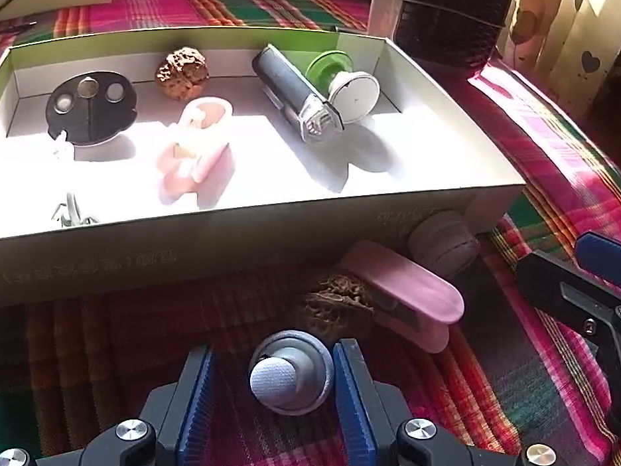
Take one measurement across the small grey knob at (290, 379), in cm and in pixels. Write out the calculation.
True size ≈ 2.5 cm
Opposite edges: (285, 416), (298, 330)
Size in the image = √((298 − 285)² + (416 − 330)²) = 87 px
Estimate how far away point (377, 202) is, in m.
0.141
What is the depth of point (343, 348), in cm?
11.2
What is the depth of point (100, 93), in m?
0.177
